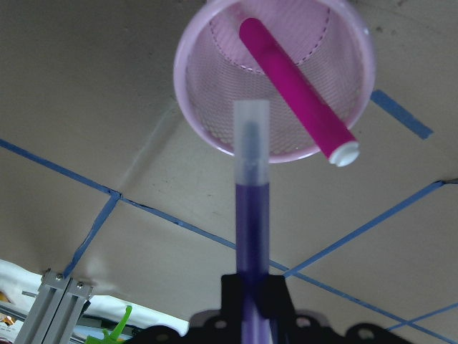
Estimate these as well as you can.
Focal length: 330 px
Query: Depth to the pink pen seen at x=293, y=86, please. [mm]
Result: 165
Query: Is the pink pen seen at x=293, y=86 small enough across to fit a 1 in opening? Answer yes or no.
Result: Yes
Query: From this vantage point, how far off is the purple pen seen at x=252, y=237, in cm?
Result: 14
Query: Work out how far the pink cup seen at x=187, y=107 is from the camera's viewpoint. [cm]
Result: 16
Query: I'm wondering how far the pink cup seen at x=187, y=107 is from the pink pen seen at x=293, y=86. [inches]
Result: 2
